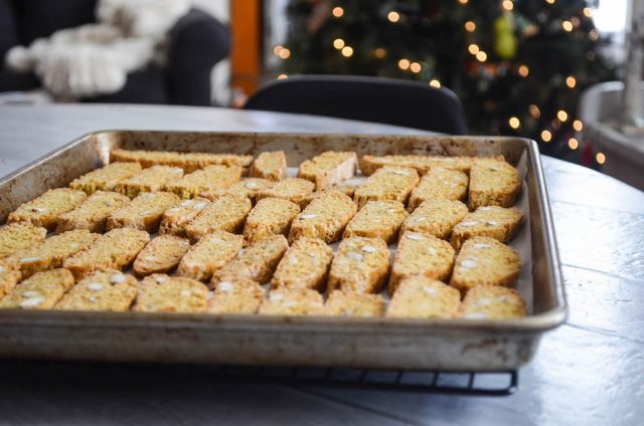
Question: Measure the almond biscotti at column 108, row 252 to the biscotti slice at column 180, row 159, straight line. [cm]
Answer: 25.3

Question: I'm wondering how far pixel column 416, row 307 is from pixel column 412, row 114. [cm]
Answer: 68.4

Question: Depth of the biscotti slice at column 180, row 159 from the viewer in cm?
Answer: 115.2

Question: How far would I have to move to get from pixel column 138, row 285 to pixel column 82, row 215 in a straight line in cm?
Answer: 16.6

Question: Camera distance of the almond biscotti at column 108, row 252 in cm?
Answer: 91.5

